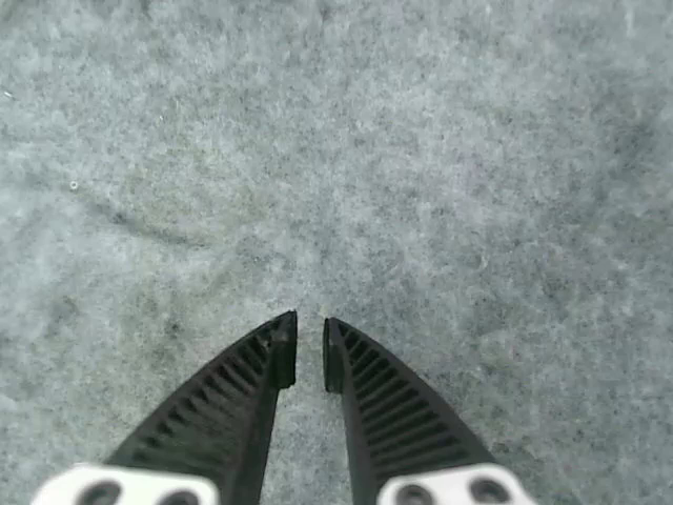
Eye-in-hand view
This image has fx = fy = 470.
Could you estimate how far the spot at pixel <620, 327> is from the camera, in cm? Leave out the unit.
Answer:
14.7
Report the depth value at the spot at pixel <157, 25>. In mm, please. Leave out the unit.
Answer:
162
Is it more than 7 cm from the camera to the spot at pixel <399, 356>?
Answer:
Yes.
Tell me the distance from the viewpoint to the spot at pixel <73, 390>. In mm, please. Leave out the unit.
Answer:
146
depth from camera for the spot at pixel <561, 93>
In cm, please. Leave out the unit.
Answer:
15.6
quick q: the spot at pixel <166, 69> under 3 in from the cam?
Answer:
No.
